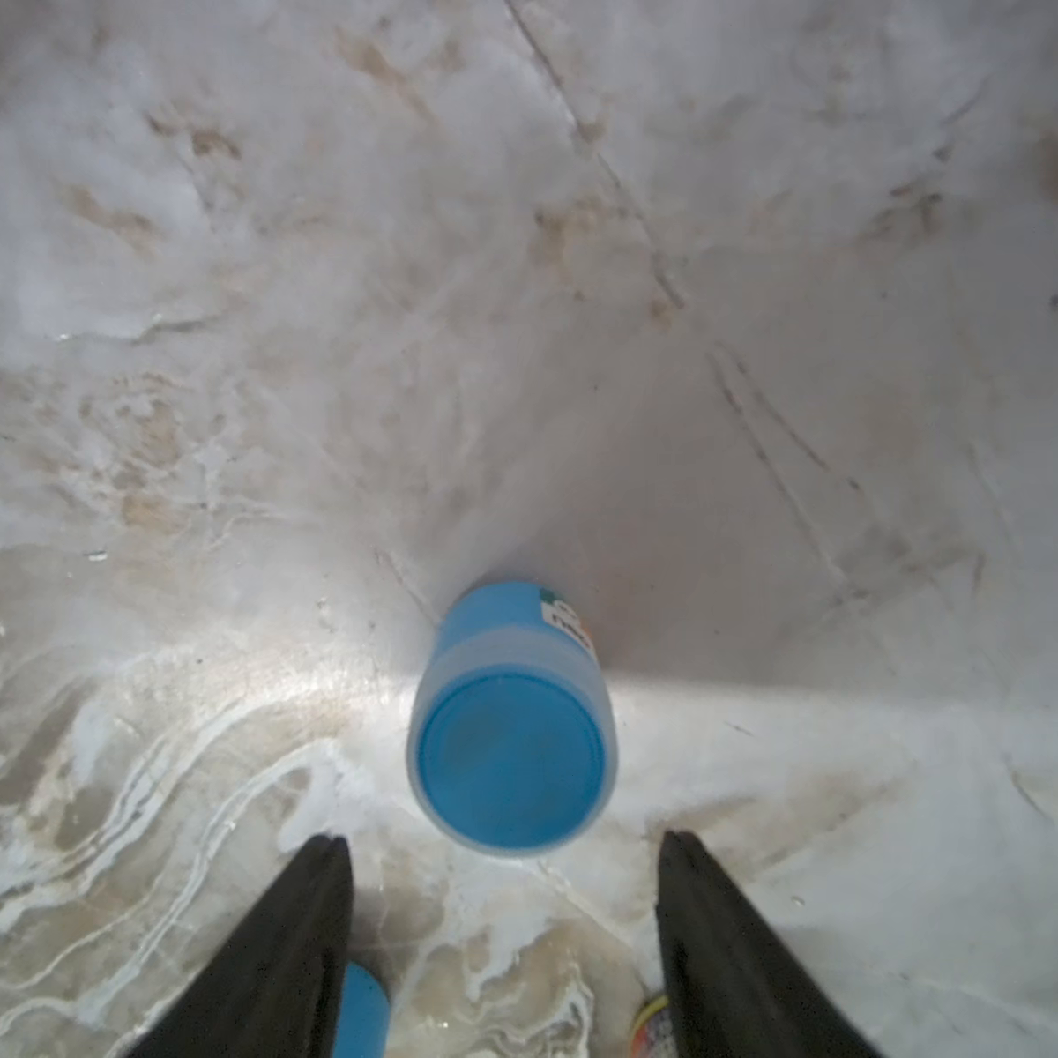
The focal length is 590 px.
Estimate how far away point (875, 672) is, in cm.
12.3
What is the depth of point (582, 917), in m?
0.14
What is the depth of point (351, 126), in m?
0.10
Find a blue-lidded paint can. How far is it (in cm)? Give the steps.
Position in the image: (513, 733)
Endpoints: (413, 718), (612, 718)
Size in pixels = 612 - 413 = 199 px
Real size ≈ 3.1 cm
Depth = focal length · real size / size in pixels = 590 · 3.1 / 199 = 9.2 cm
